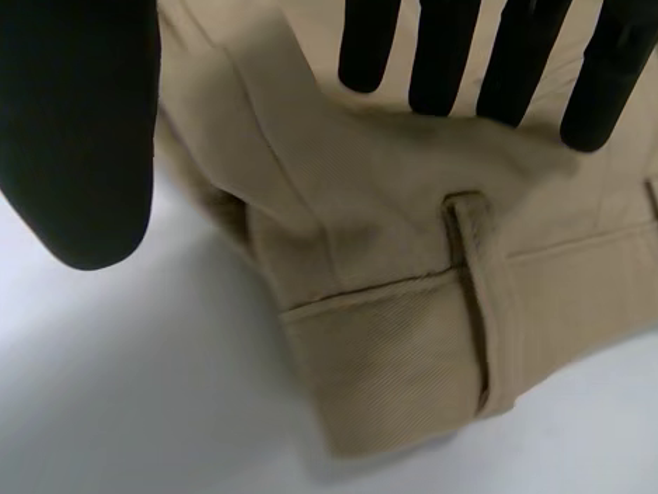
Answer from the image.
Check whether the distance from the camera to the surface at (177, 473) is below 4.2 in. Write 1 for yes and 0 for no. 0
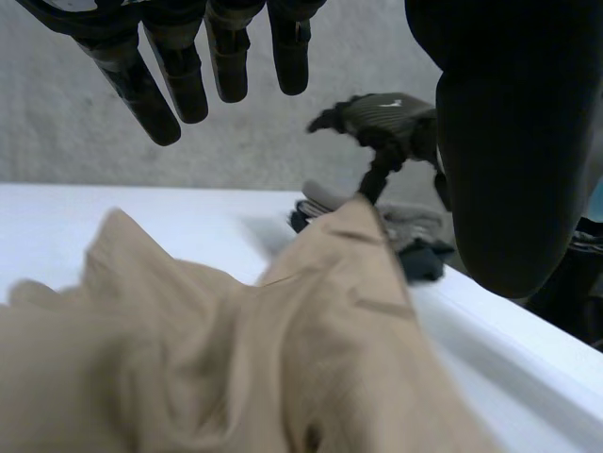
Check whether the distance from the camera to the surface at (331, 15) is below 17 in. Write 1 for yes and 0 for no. 0
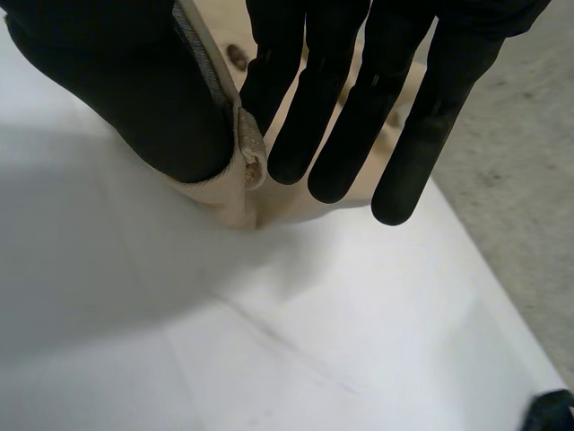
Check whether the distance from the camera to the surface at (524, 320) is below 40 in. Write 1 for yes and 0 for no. 1
